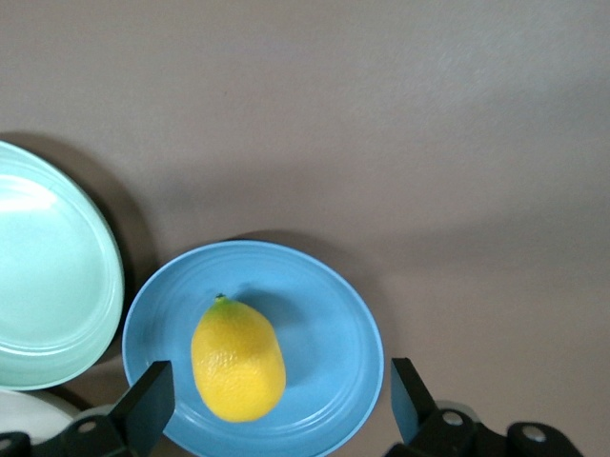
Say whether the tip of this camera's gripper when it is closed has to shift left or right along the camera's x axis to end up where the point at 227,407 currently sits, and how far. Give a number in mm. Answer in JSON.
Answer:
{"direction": "left", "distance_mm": 42}

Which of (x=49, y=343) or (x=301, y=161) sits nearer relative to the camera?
(x=301, y=161)

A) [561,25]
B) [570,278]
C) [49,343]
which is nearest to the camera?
[561,25]

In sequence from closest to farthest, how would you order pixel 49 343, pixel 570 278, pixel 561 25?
pixel 561 25
pixel 570 278
pixel 49 343

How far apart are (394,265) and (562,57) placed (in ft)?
0.575

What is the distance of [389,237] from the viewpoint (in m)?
0.273

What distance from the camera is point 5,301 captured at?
292 mm

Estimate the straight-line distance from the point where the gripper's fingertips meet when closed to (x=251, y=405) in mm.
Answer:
104

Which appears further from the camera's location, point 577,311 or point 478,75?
point 577,311

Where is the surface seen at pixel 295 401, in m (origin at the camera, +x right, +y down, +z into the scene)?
(-0.009, 0.141, 0.302)

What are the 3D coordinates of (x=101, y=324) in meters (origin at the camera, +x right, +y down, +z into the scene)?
(-0.158, 0.072, 0.281)

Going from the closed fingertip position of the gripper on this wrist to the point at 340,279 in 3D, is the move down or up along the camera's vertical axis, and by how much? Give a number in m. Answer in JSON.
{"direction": "up", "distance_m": 0.026}

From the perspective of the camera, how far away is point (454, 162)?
25.7cm

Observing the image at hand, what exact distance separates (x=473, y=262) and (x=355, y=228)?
92 mm

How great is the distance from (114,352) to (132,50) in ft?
0.781

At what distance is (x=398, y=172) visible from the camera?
10.26 inches

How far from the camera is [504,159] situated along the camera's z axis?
0.254 m

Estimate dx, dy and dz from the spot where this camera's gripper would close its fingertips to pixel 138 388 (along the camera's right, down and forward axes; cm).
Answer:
(-4.7, -0.6, -3.9)

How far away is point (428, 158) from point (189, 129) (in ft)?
0.557

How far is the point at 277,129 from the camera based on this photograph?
258 mm

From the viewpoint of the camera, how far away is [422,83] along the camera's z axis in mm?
245

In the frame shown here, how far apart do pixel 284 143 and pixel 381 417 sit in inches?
9.50

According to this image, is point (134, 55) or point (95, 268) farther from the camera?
point (95, 268)

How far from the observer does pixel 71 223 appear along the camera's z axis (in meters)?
0.270

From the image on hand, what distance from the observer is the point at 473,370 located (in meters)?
0.297

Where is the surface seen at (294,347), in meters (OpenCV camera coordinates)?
(-0.010, 0.092, 0.290)

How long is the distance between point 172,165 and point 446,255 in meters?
0.213
